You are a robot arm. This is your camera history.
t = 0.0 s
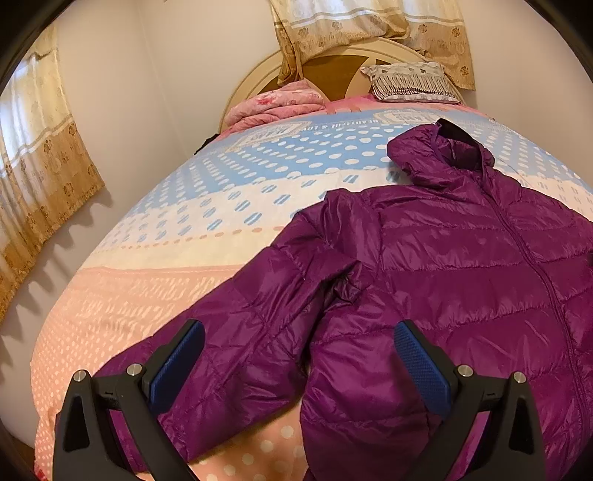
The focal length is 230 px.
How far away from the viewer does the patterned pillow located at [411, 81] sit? Looks like 37.9 inches.
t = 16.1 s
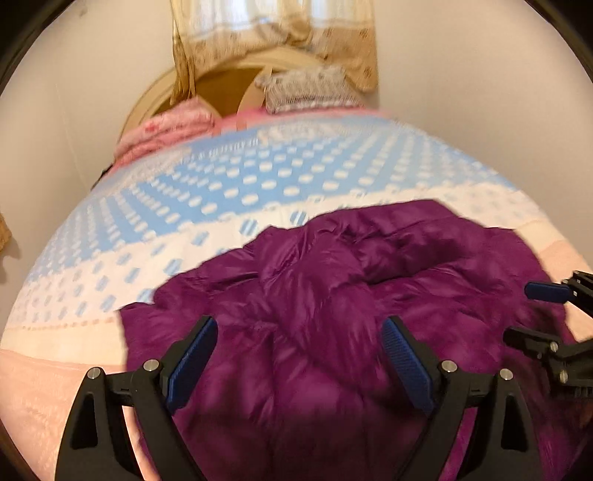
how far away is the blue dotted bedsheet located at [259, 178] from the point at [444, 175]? roughly 16.4 inches
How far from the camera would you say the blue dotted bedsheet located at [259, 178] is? About 17.7 inches from the camera.
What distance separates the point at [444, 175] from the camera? The depth is 16.5 inches.
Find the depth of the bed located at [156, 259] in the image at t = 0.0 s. About 13.3 inches from the camera.
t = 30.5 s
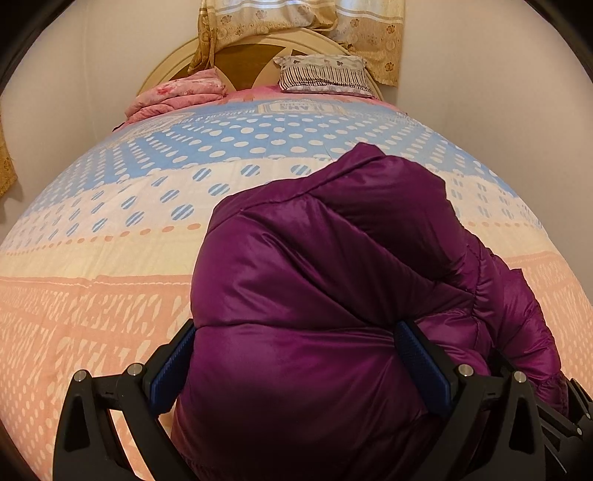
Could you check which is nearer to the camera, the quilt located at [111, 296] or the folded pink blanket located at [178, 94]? That would be the quilt.
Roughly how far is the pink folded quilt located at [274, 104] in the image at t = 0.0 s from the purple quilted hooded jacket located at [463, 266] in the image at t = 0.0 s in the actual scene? About 49.2 inches.
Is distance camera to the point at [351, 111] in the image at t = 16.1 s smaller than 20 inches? no
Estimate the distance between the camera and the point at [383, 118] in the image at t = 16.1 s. Close to 34.9 inches.
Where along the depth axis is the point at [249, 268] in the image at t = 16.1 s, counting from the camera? I'd say 8.5 inches.
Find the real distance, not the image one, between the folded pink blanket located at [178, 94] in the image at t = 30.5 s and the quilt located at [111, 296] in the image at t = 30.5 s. roughly 47.5 inches
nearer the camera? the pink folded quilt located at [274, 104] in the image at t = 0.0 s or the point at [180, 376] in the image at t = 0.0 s The point at [180, 376] in the image at t = 0.0 s is nearer the lens.
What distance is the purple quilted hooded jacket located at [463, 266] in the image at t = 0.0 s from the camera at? Estimated at 6.6 inches.
